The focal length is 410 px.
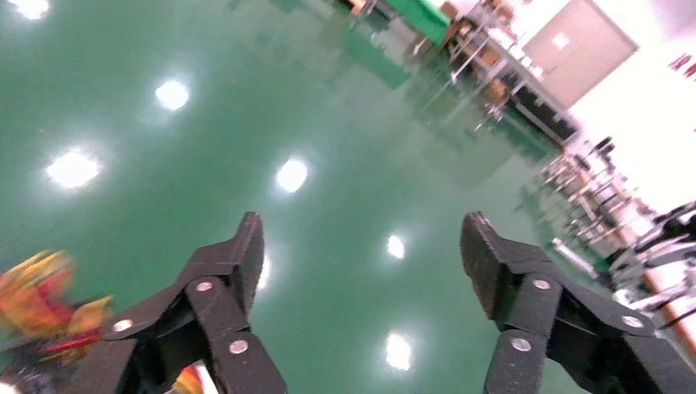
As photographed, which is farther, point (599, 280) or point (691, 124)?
point (691, 124)

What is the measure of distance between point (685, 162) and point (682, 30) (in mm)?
2369

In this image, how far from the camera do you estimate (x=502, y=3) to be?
578.1 centimetres

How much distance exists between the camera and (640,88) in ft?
19.389

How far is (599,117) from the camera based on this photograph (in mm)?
6177

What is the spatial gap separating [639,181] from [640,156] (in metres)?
0.390

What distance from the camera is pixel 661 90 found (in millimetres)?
5635

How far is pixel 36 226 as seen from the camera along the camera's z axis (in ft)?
4.088

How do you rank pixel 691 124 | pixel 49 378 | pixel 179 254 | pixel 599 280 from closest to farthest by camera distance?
pixel 49 378 < pixel 179 254 < pixel 599 280 < pixel 691 124

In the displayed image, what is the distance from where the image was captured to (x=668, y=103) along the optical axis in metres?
5.452

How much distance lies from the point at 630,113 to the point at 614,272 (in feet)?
10.465

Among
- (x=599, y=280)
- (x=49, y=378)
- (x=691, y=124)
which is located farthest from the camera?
(x=691, y=124)

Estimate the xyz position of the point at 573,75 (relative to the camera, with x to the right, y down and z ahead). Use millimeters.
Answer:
(3506, -1888, 6536)

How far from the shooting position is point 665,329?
149.22 inches

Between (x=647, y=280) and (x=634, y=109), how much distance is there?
2848mm

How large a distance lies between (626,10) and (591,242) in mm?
4001

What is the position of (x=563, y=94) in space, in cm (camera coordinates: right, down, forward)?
(344.6, -163.5, 669.5)

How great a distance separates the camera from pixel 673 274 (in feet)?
12.771

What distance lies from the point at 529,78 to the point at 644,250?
3260mm

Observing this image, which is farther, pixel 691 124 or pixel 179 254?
pixel 691 124

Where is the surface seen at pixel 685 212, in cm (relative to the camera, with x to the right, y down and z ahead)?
(264.7, 12.1, 327.2)

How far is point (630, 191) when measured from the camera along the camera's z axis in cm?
484.3
